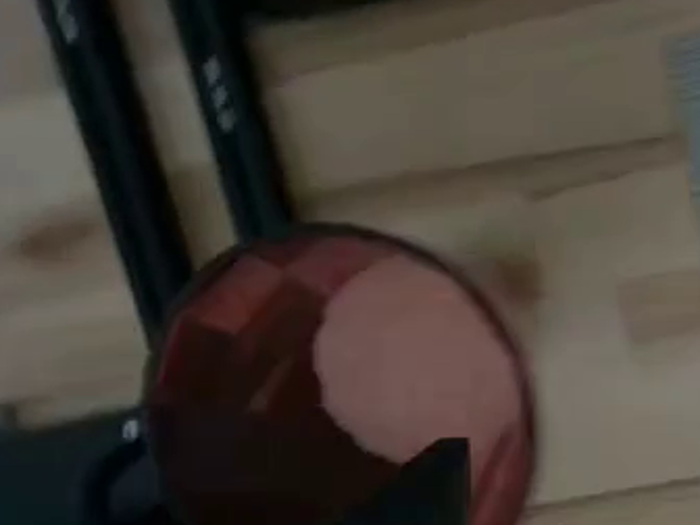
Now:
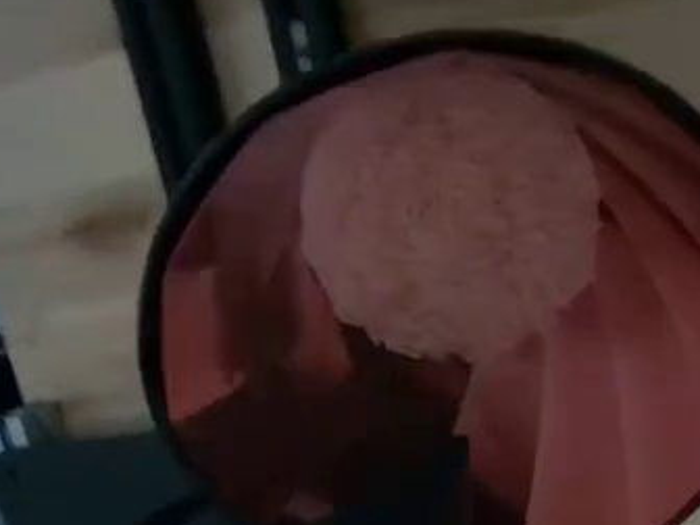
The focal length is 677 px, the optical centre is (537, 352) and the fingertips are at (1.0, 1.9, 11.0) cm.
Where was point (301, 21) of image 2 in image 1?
[213, 59]
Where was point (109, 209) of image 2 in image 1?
[54, 224]
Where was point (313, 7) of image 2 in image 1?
[223, 48]
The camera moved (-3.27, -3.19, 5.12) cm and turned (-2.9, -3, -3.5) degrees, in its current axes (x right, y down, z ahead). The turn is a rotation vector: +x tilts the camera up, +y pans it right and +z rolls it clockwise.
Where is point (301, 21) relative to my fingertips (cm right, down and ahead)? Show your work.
Same point in image 1: (213, 59)
Lens distortion: small
With the camera's turn undone = (213, 59) rotated by (2.9, 3, 3.5) degrees = (268, 6)
Shift in x = 268 − 301 = -33 px
Pixels from centre = 268 − 537 = -269 px
Depth = (focal length × move right − pixels from centre × move ahead) / shift = (677 × (-3.27) − (-269) × 5.12) / (-33) = (-2213.79 − (-1377.28)) / (-33) = -836.51 / (-33) = 25.3 cm
Right of the camera = (x − centre x) × depth / focal length = (301 − 537) × 25.3 / 677 = -8.8 cm
Down from the camera = (y − centre y) × depth / focal length = (21 − 352) × 25.3 / 677 = -12.4 cm
Offset = (right, down, depth) − fingertips = (-8.8, -12.4, 25.3) − (1.0, 1.9, 11.0) = (-9.8, -14.3, 14.3) cm
Between the fingers? no
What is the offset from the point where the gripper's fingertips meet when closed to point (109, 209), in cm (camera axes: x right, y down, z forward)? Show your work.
Same point in image 1: (54, 224)
Lens distortion: small
With the camera's turn undone = (54, 224) rotated by (2.9, 3, 3.5) degrees = (110, 166)
Shift in y = 166 − 209 = -43 px
Pixels from centre = 166 − 352 = -186 px
Depth = (focal length × move down − pixels from centre × move ahead) / shift = (677 × (-3.19) − (-186) × 5.12) / (-43) = (-2159.63 − (-952.32)) / (-43) = -1207.31 / (-43) = 28.1 cm
Right of the camera ≈ -18.0 cm
Down from the camera ≈ -6.0 cm
Offset = (right, down, depth) − fingertips = (-18.0, -6.0, 28.1) − (1.0, 1.9, 11.0) = (-19.0, -7.9, 17.1) cm
Between the fingers? no
